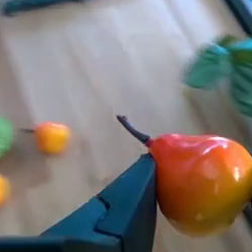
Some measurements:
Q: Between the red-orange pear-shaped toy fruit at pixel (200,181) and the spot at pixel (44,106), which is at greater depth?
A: That's the spot at pixel (44,106).
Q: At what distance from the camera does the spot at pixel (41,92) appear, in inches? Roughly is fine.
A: Somewhere near 15in.
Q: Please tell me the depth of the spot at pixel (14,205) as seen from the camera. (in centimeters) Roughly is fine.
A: I'd estimate 34cm.
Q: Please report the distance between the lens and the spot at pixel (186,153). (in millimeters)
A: Its depth is about 93mm.
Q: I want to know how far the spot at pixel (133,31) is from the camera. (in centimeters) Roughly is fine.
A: Looks like 45cm.
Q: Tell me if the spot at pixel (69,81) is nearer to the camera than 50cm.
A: yes
